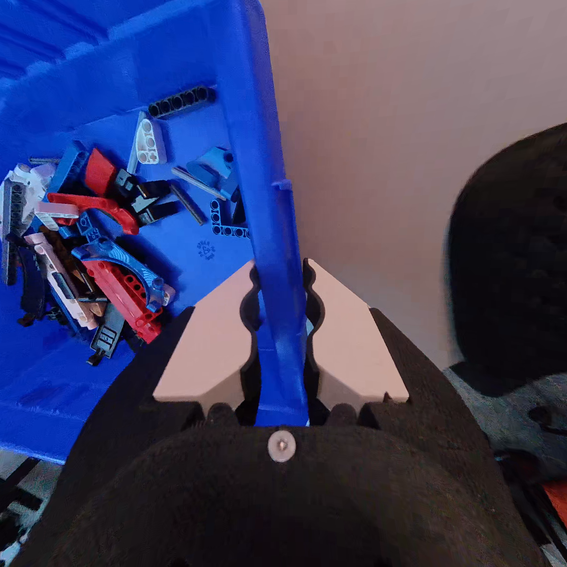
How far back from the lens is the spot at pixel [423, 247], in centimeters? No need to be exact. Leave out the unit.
18
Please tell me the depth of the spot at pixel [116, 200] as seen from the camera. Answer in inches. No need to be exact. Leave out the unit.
7
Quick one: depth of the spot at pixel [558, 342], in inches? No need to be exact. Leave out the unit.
7
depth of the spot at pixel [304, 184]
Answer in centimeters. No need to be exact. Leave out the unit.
17
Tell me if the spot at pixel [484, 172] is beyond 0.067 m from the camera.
yes
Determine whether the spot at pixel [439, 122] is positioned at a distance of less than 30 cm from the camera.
yes
